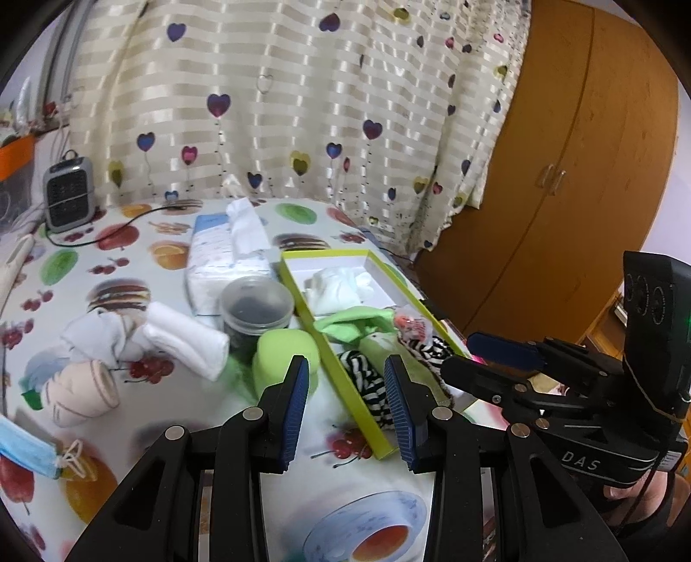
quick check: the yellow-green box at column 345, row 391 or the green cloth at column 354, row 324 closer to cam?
yellow-green box

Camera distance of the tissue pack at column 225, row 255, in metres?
0.253

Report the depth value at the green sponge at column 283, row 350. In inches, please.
7.8

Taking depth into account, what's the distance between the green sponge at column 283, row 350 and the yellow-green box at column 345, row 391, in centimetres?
7.5

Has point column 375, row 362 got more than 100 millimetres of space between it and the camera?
Yes.

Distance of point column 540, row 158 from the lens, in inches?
26.0

